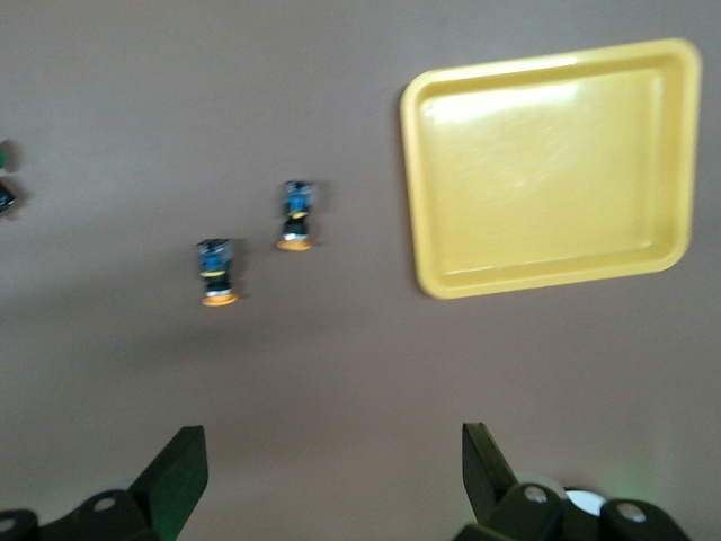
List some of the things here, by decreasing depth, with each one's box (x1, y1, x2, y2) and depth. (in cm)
1. yellow plastic tray: [401, 39, 701, 299]; 52.9 cm
2. small blue figurine: [197, 239, 238, 307]; 51.2 cm
3. small blue figurine: [277, 180, 313, 251]; 49.8 cm

